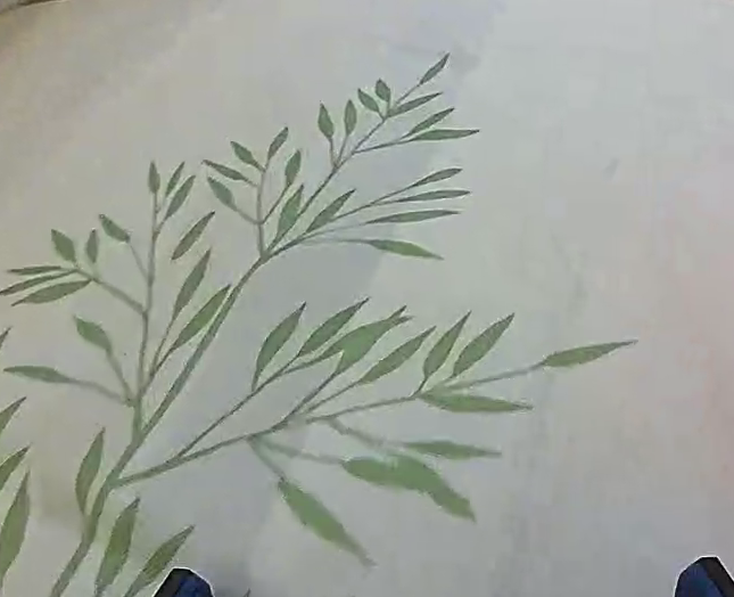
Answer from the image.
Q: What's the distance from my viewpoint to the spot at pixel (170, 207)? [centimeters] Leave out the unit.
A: 21.2
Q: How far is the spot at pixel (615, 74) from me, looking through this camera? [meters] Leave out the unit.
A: 0.243
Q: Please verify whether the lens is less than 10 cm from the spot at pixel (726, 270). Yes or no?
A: no
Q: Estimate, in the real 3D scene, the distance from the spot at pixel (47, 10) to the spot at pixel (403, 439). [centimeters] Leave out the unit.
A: 40.1
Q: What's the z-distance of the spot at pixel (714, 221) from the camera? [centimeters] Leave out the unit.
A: 18.1
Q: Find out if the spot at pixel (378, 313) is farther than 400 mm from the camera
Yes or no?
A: no
